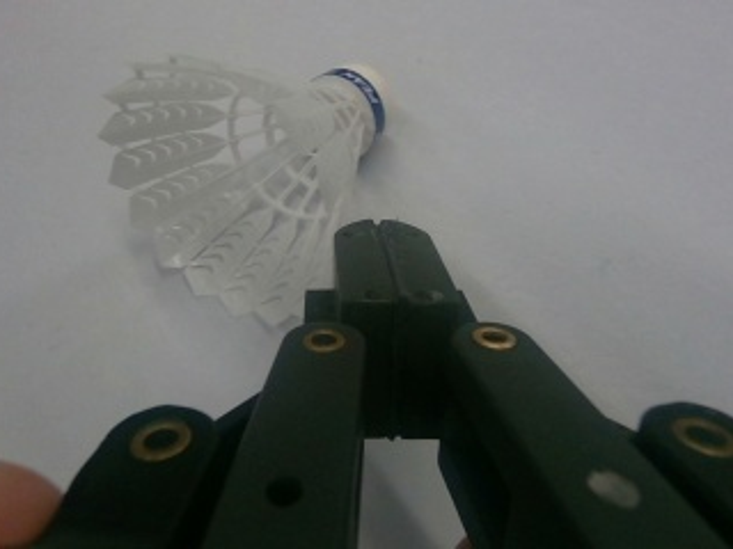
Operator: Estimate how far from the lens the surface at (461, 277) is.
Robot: I'd estimate 13.4 cm.
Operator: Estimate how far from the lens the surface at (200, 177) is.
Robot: I'd estimate 13.7 cm.
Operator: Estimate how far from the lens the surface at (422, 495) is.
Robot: I'd estimate 10.7 cm.
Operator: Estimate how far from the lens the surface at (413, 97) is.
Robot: I'd estimate 17.6 cm.
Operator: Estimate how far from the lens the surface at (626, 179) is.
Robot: I'd estimate 15.1 cm.
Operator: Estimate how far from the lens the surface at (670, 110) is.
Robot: I'd estimate 16.7 cm.
